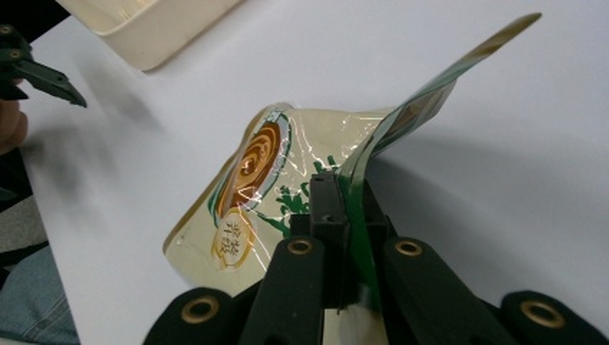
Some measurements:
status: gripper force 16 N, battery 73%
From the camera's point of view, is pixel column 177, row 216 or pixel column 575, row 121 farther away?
Pixel column 177, row 216

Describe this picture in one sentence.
A black gripper is pinching a shiny beige and green food pouch on a white table, with part of a cream-coloured container and a second black gripper tool near the edges.

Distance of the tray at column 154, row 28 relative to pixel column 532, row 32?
Roughly 28.9cm

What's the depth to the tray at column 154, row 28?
Roughly 27.8cm

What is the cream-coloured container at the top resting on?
It is resting on the white table.

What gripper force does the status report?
The gripper force is 16 N.

